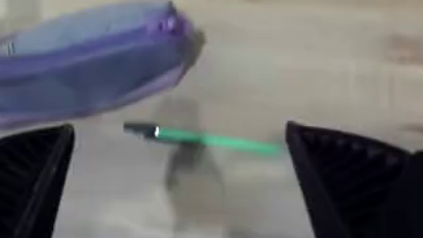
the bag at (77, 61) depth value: 36.1 centimetres.
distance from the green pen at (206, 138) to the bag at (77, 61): 14.0 centimetres.
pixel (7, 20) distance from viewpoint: 46.0 centimetres.
